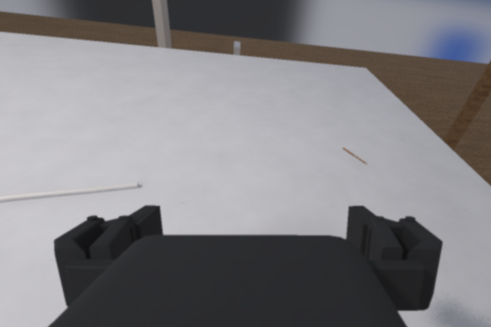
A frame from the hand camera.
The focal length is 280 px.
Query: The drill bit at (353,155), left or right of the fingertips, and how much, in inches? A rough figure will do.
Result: 6 to the right
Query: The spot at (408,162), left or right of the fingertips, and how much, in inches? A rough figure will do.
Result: 10 to the right
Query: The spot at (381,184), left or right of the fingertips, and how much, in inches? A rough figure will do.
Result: 7 to the right
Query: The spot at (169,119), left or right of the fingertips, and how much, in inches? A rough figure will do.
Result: 7 to the left
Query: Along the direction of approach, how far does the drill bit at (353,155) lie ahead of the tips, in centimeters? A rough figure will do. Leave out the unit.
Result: 35
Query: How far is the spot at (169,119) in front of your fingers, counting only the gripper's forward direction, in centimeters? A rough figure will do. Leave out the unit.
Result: 40
